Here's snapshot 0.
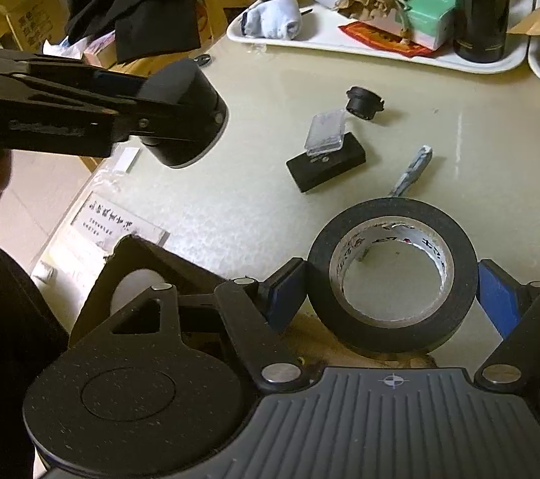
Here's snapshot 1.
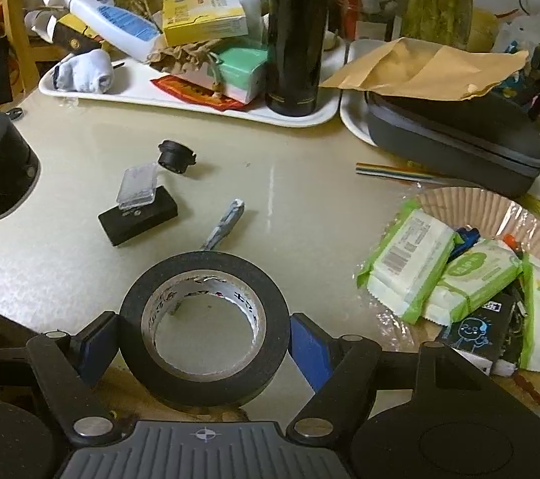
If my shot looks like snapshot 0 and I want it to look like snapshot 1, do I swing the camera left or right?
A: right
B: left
A
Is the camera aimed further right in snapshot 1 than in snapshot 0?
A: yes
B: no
A
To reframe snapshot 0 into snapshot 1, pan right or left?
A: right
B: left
A
